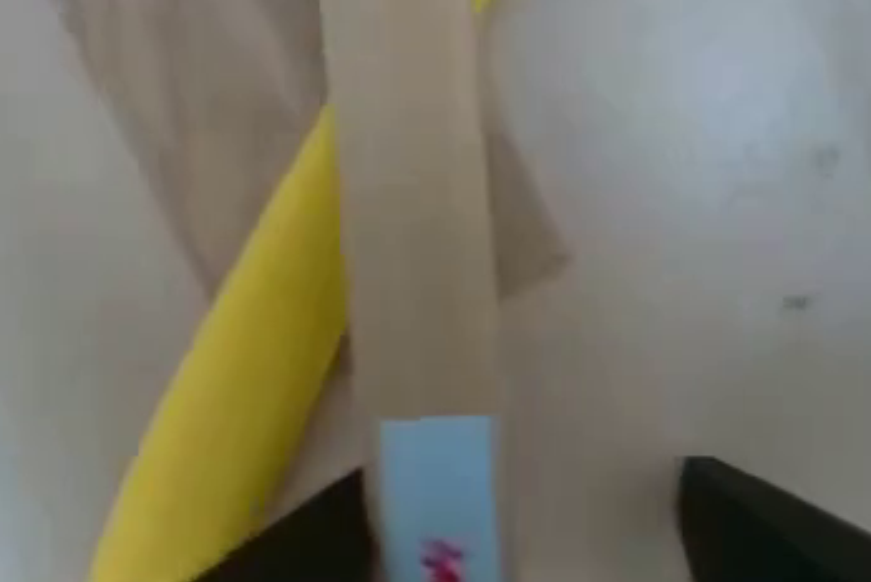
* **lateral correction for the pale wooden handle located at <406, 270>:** Left by 0.6 inches
